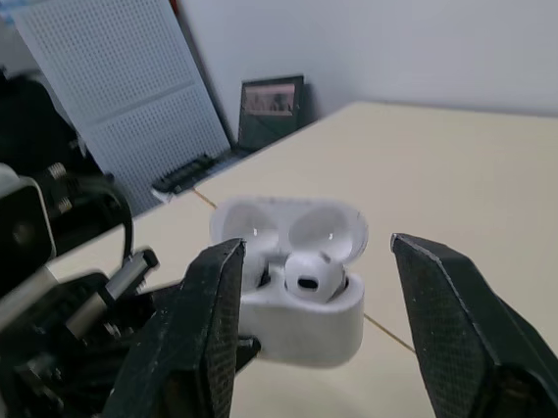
> Does the camera see the spot at (67, 413) at a greater distance than the spot at (229, 330)?
yes
> Distance from camera to the spot at (210, 337): does it exceed 9.2 cm?
no
> Give me the depth of the spot at (425, 313). Report lengths in centimetres. Roughly is fine. Use a full sentence.
The z-distance from the camera to the spot at (425, 313) is 8 cm.
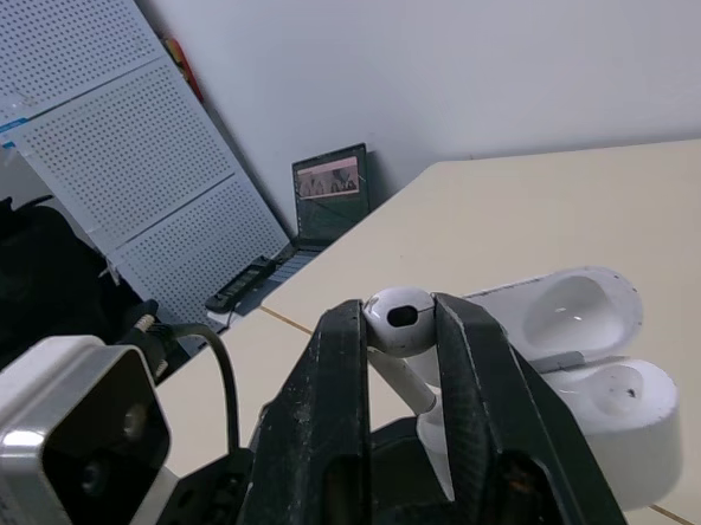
> Does the camera see the spot at (307, 283) at a greater distance than the spot at (443, 480)?
yes
> Distance from camera to the spot at (520, 328): does it exceed 4 cm?
yes
> Give me the depth of the spot at (420, 363). Report lengths in centimetres. Roughly is fine. Use a full sentence.
The z-distance from the camera to the spot at (420, 363) is 11 cm.
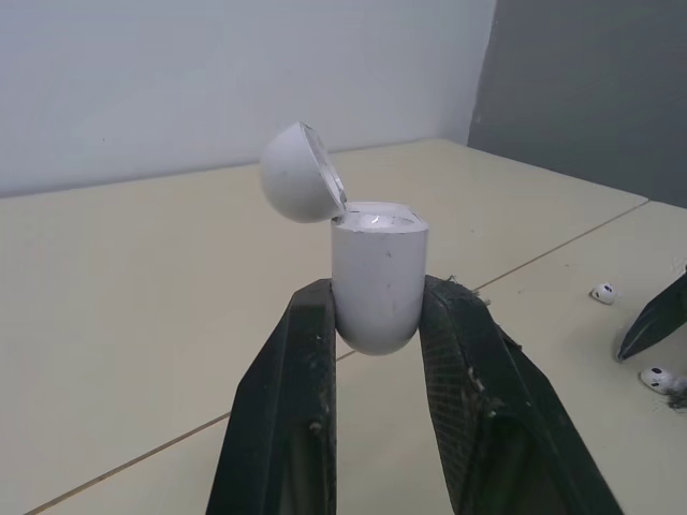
> Does the camera see the spot at (514, 381) at a greater distance than the spot at (46, 200)?
no
> Distance from camera to the spot at (359, 215): does it exceed 5.5 cm?
yes
> Give me the depth of the spot at (159, 432). Report lengths in centimetres. Roughly is fine. Use a full sentence.
The z-distance from the camera to the spot at (159, 432) is 20 cm.
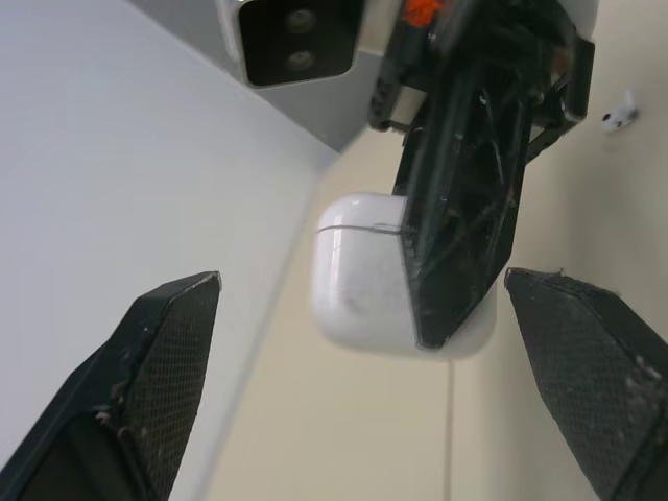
> Does the camera see the spot at (151, 26) at a greater distance than the spot at (410, 87)?
yes
> Distance from camera to the spot at (583, 336): does it exceed 17 cm?
no
> Give me the depth of the spot at (500, 61). Report lengths in centimetres. Roughly is fine. Use a full sentence.
The z-distance from the camera to the spot at (500, 61) is 10 cm.
